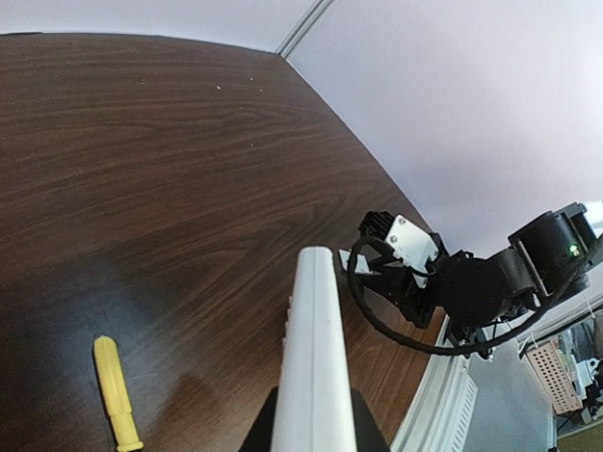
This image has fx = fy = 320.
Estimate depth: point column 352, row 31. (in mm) Depth: 719 mm.
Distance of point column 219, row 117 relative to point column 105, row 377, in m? Close to 0.377 m.
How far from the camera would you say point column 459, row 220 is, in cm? I'd estimate 69.8 cm.
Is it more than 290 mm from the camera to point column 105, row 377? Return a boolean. False
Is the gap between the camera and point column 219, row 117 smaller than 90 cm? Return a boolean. True
